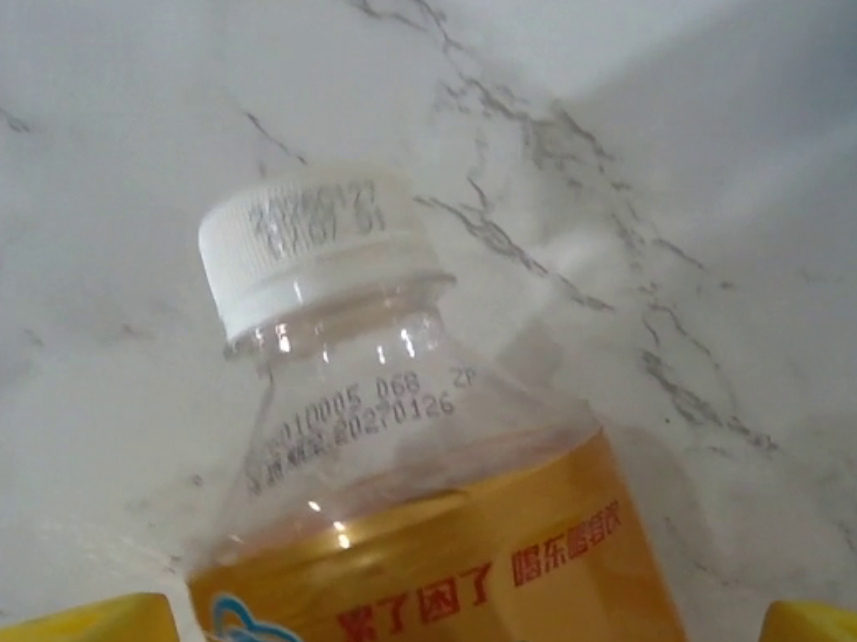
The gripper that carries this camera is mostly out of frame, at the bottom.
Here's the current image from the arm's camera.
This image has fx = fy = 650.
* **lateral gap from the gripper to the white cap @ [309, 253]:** 2.9 cm left
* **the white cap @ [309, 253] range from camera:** 11.8 cm
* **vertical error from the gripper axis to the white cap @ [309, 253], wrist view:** 4.4 cm up
